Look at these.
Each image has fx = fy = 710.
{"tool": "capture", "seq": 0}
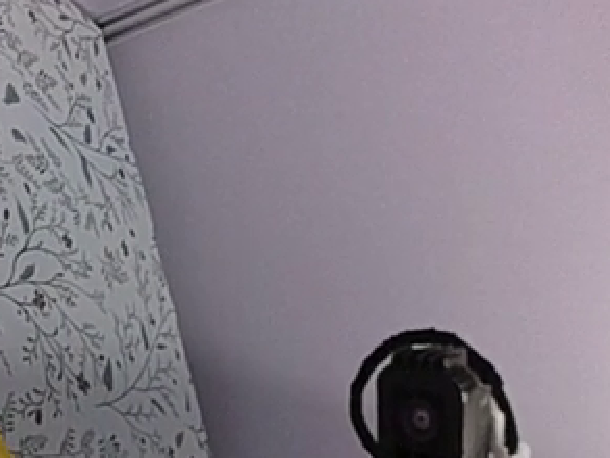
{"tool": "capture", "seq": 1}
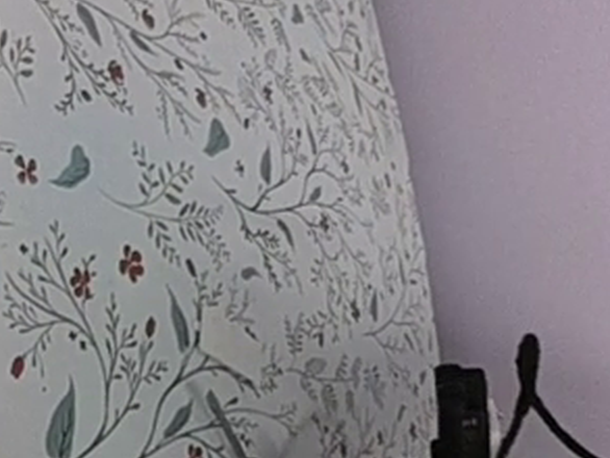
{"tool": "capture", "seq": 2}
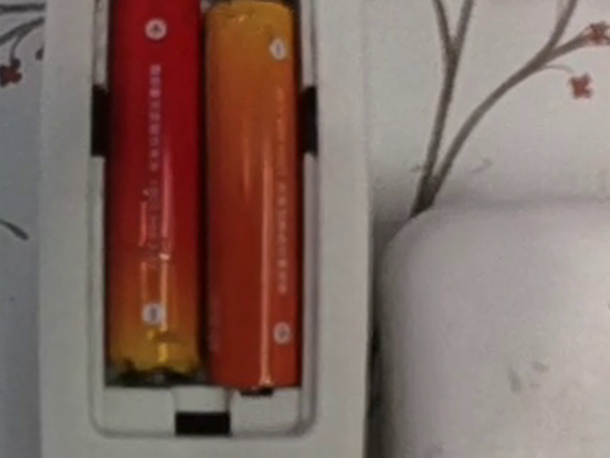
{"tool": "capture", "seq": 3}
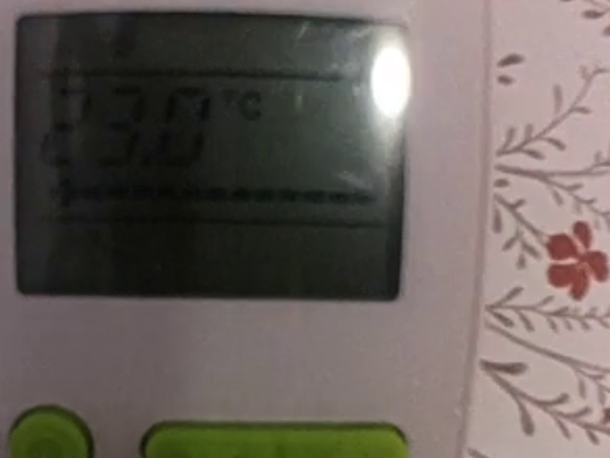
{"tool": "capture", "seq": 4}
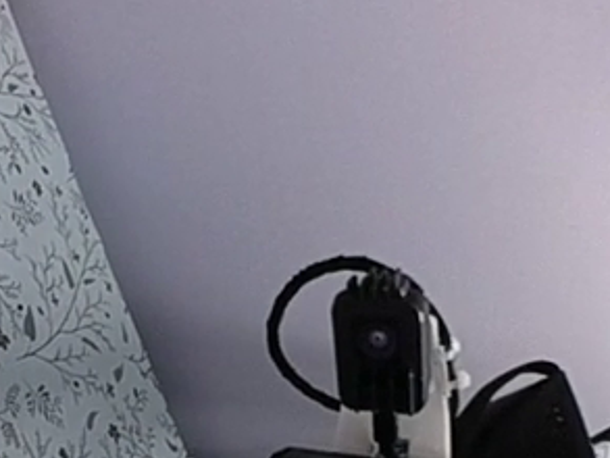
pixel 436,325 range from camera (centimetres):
27.8
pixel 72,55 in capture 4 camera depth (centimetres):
82.9
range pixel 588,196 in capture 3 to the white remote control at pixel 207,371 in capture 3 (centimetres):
9.3
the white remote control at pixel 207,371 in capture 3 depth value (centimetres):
6.3
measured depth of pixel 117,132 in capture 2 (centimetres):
7.4
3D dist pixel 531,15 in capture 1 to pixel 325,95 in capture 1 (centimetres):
39.4
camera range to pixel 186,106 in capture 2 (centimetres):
7.6
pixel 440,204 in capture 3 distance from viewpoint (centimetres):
6.5
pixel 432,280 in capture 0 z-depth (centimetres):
81.5
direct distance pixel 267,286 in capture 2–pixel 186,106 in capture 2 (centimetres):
2.1
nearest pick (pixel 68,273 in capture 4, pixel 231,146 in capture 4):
pixel 68,273 in capture 4
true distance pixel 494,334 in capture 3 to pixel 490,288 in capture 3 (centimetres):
0.8
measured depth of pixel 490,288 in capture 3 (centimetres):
12.4
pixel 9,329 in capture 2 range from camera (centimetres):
9.0
